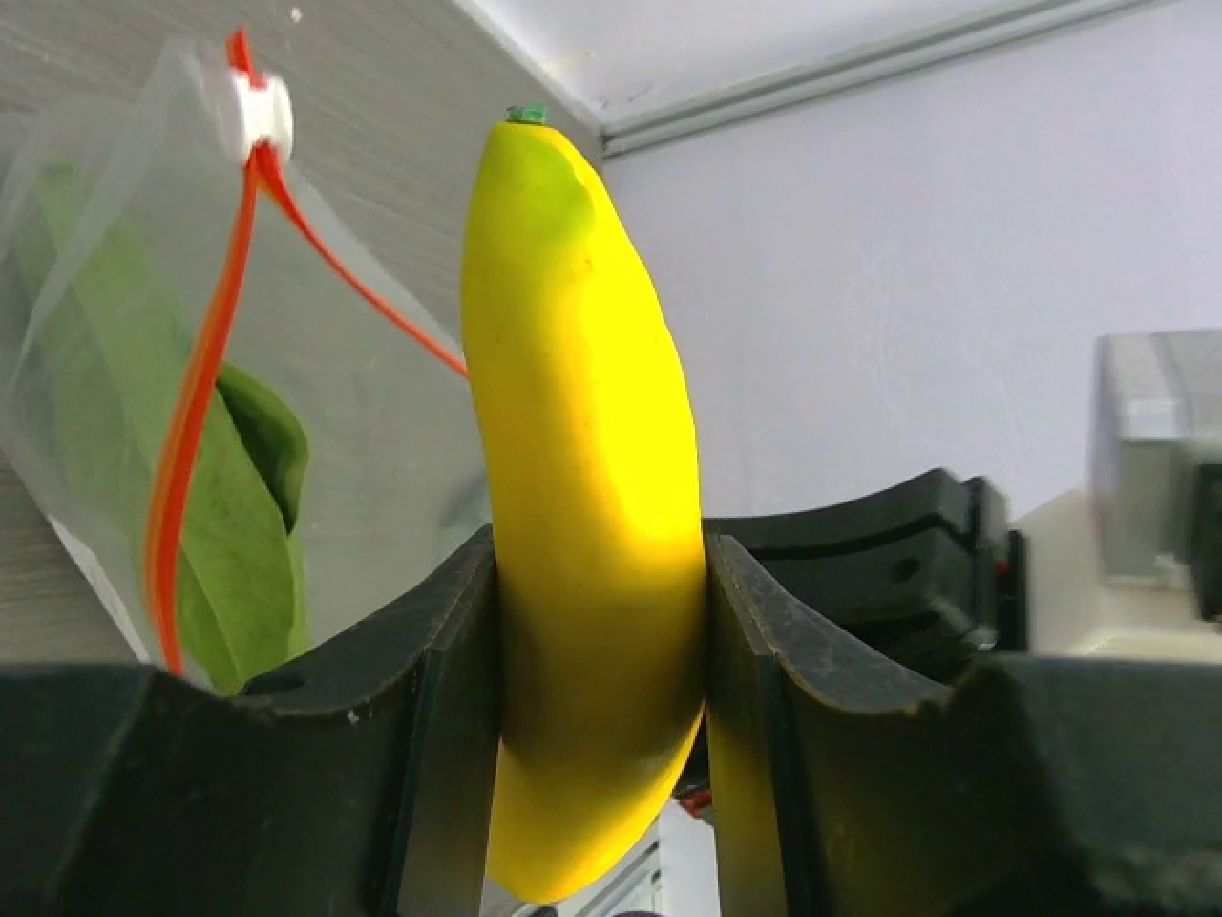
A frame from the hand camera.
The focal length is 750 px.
1. The yellow toy banana — how wide is it in reality, in centimetres? Reply in plain English.
My estimate is 3.2cm.
2. the depth at the yellow toy banana, in centimetres? Reply in plain English.
10.4cm.
3. How long is the yellow toy banana in reality, in centimetres? Reply in plain English.
Looks like 12.2cm.
